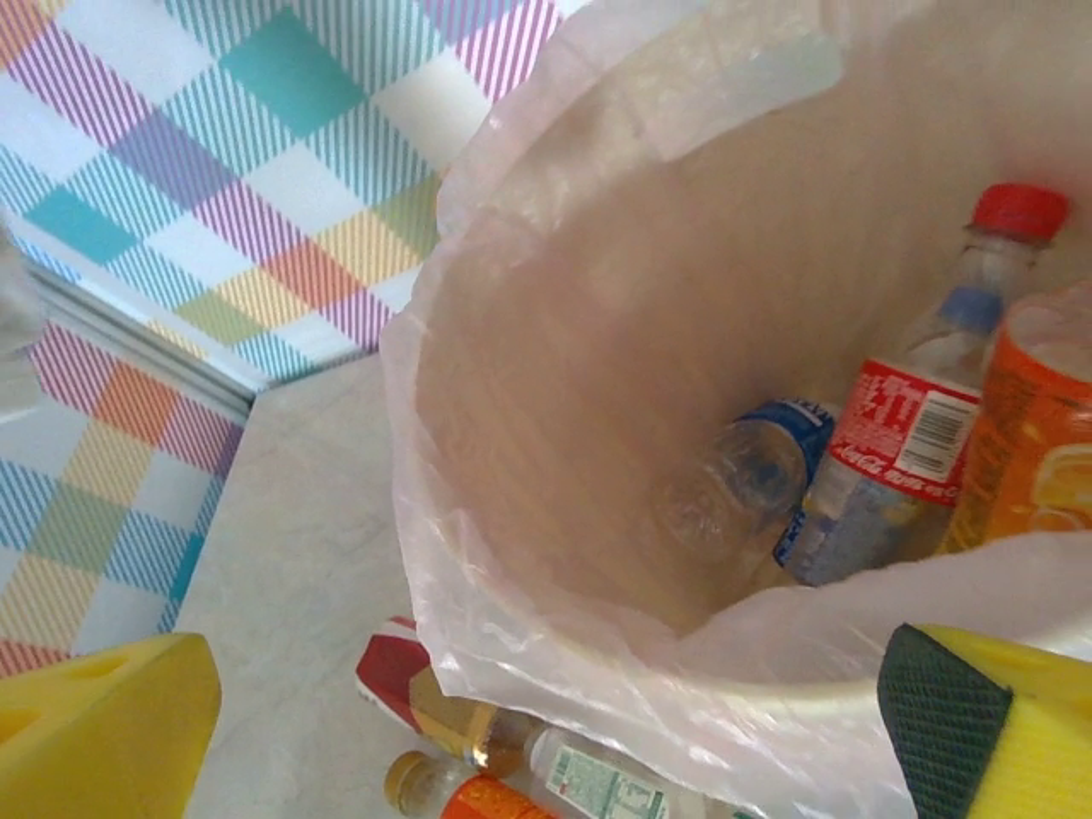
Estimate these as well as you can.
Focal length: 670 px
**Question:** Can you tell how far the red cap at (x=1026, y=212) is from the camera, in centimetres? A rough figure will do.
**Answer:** 26

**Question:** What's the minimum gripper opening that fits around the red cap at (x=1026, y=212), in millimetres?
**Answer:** 19

